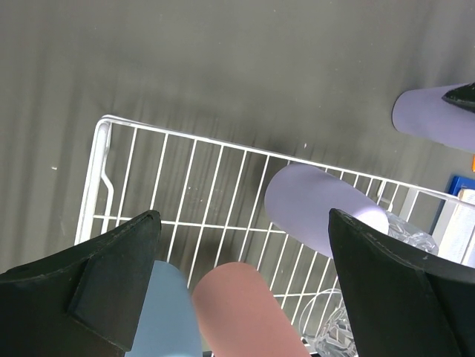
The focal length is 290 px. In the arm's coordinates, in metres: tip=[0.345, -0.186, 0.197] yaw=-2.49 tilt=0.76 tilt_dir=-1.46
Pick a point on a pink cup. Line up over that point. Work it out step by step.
Pink cup: pixel (243, 321)
Spot straight below the gripper: (171, 161)
Offset right in the image ≈ 0.028 m
Offset up in the image ≈ -0.120 m
Image right, in the arm's axes = (cos(yaw), sin(yaw)) = (cos(-2.49), sin(-2.49)) = (-0.795, -0.606)
Image up, in the arm's axes = (-sin(yaw), cos(yaw)) = (0.606, -0.795)
Move = offset right × image right + offset up × image up = 0.028 × (-0.795, -0.606) + (-0.120) × (0.606, -0.795) = (-0.095, 0.078) m
Target = tip + move = (0.345, -0.186) + (-0.095, 0.078) = (0.250, -0.108) m
Distance to move = √((-0.095)² + 0.078²) = 0.123 m
Lined up to begin with (within 0.02 m)? 0.123 ≥ 0.02, so no
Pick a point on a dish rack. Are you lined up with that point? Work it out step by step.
Dish rack: pixel (205, 184)
Spot straight below the gripper: (171, 161)
Offset right in the image ≈ 0.036 m
Offset up in the image ≈ -0.029 m
Image right, in the arm's axes = (cos(yaw), sin(yaw)) = (cos(-2.49), sin(-2.49)) = (-0.795, -0.606)
Image up, in the arm's axes = (-sin(yaw), cos(yaw)) = (0.606, -0.795)
Move = offset right × image right + offset up × image up = 0.036 × (-0.795, -0.606) + (-0.029) × (0.606, -0.795) = (-0.046, 0.001) m
Target = tip + move = (0.345, -0.186) + (-0.046, 0.001) = (0.299, -0.185) m
Distance to move = √((-0.046)² + 0.001²) = 0.046 m
Lined up (within 0.02 m)? 0.046 ≥ 0.02, so no
